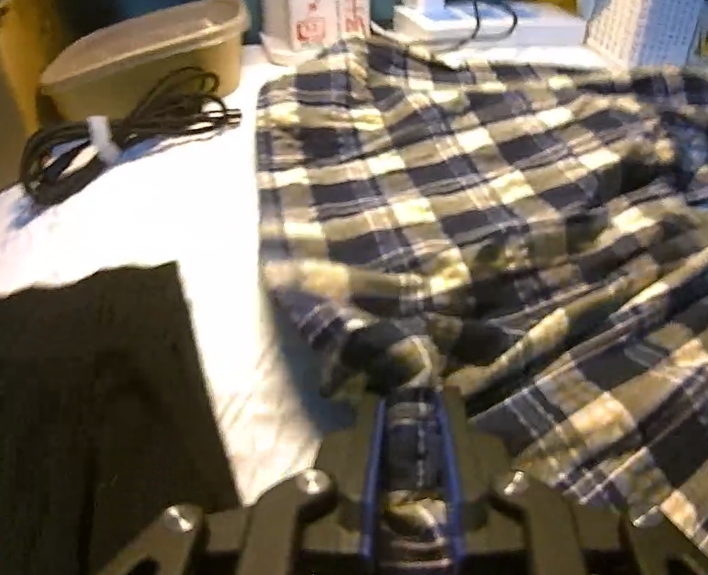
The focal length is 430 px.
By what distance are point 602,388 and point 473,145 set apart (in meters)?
0.14

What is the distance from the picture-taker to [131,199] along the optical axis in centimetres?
23.9

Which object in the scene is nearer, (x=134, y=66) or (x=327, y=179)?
(x=327, y=179)

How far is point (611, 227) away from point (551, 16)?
0.31 metres

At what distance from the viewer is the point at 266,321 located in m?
0.18

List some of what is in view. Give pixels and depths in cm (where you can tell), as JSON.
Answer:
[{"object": "white table cover", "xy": [178, 219], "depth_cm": 22.5}, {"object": "coiled black cable", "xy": [122, 135]}, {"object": "plaid pants", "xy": [551, 234], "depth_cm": 16.3}, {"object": "black garment", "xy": [23, 402]}]

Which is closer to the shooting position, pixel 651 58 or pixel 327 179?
pixel 327 179

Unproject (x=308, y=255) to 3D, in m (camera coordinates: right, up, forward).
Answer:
(-0.017, 0.012, 0.165)

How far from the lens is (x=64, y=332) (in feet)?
0.50

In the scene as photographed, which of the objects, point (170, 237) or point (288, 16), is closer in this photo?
point (170, 237)

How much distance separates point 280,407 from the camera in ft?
0.52

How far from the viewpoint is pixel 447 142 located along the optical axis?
213mm

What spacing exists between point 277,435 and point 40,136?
0.870ft

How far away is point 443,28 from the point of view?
316mm

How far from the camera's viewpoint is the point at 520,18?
33.2cm

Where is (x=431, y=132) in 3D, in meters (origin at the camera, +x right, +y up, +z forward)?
(0.040, 0.083, 0.219)

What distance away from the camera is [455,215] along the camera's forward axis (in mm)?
177

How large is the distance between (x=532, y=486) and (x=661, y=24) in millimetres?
425
